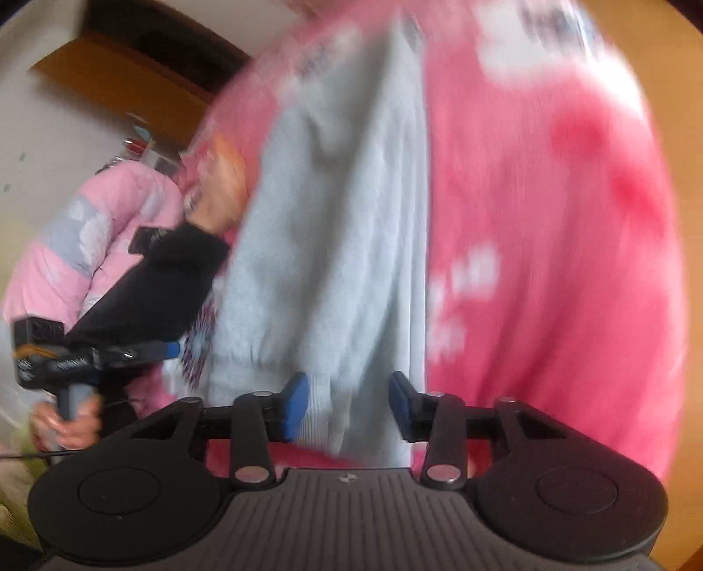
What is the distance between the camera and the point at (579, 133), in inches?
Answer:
5.7 in.
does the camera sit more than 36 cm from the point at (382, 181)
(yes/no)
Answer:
No.
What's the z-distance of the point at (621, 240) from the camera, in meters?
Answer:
0.120 m.
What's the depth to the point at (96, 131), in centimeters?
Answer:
160.7 cm.
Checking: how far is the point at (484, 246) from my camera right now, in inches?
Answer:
7.0 in.
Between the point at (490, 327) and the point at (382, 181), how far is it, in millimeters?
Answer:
113 mm.
